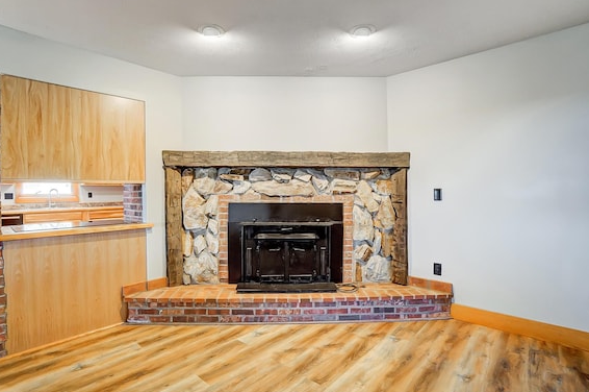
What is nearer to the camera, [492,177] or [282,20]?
[282,20]

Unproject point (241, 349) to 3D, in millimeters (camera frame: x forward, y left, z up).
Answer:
(2260, 399, -1158)

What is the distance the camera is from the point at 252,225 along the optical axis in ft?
10.4

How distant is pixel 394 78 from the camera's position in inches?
126

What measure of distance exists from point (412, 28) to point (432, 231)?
1.84m

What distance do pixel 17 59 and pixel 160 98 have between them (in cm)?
108

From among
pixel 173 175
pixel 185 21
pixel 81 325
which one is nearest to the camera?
pixel 185 21

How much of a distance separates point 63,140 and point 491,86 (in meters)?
3.65

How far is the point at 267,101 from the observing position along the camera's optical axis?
3144 mm

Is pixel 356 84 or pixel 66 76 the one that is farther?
pixel 356 84

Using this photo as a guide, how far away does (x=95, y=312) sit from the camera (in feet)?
8.39

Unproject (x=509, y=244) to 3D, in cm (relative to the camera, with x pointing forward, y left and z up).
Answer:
(261, -183, -41)

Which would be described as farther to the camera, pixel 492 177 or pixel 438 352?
pixel 492 177

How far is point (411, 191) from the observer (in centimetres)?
315

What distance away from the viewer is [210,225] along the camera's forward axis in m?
3.18

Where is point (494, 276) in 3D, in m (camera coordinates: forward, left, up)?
(2.69, -1.75, -0.71)

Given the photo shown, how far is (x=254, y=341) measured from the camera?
2.40 metres

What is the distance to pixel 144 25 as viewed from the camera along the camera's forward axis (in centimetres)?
213

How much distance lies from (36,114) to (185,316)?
6.67 ft

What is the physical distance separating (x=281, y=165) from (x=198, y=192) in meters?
0.93

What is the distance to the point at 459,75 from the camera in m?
2.82

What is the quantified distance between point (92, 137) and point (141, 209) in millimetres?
780

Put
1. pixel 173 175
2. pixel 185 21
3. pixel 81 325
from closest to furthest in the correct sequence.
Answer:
1. pixel 185 21
2. pixel 81 325
3. pixel 173 175
